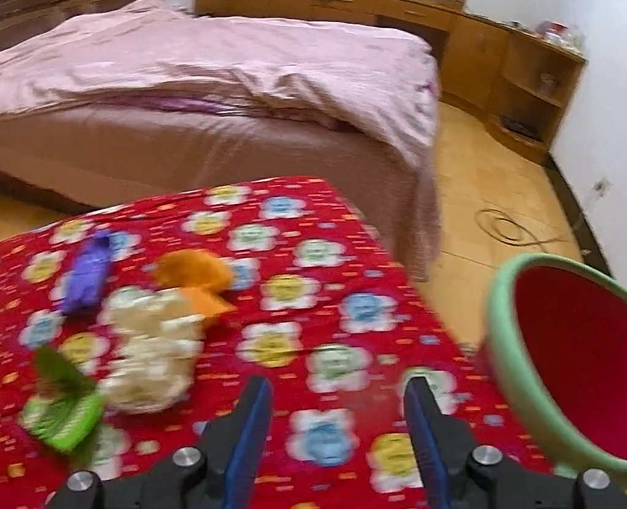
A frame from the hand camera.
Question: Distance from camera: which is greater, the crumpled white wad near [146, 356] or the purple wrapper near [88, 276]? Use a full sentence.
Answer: As for the crumpled white wad near [146, 356] and the purple wrapper near [88, 276], the farther away is the purple wrapper.

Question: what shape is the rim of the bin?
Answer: it's rounded, curving like a circle or oval.

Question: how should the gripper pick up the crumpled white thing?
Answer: close the jaws gently around its middle and lift straight up so the cloth underneath doesn't get pinched.

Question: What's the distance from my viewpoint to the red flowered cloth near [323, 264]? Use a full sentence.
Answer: The red flowered cloth near [323, 264] sits 30.5 cm from the camera.

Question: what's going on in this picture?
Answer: a gripper is pointed at a table with a red flowered cloth and some small colorful crumpled items on it, with a bin on the right and a bed behind.

